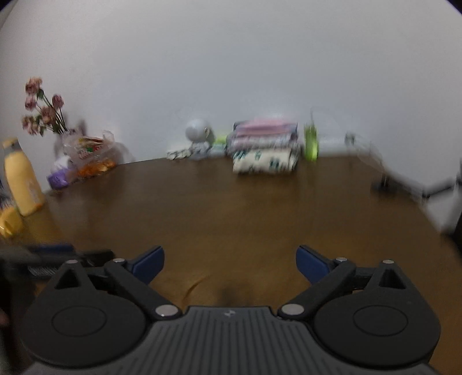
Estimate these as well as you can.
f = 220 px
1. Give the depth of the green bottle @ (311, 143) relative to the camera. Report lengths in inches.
21.4 in.
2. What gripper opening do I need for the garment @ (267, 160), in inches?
2.1 in.
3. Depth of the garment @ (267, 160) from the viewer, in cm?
47.4 cm.
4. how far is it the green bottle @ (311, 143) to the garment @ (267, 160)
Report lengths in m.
0.167 m.
